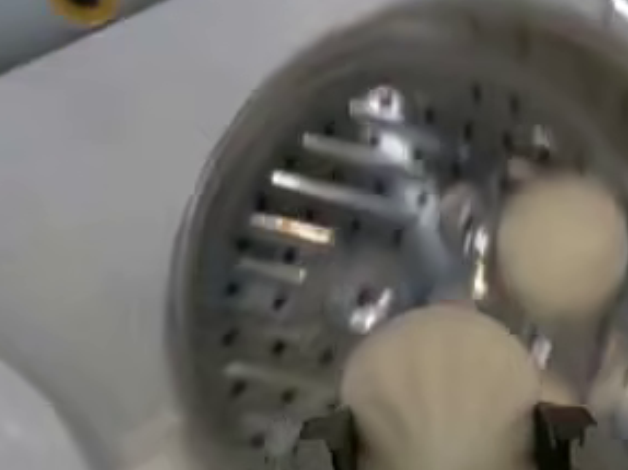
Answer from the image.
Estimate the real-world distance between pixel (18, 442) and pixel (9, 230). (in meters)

Roughly 0.132m.

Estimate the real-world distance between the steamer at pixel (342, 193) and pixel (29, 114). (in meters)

Roughly 0.233m.

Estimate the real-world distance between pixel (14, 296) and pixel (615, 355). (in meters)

Roughly 0.376m.

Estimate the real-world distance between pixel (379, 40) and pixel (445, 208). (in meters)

Roughly 0.104m.

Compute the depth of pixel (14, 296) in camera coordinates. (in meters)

It's 0.485m away.

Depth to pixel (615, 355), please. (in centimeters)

Maybe 40.3cm.

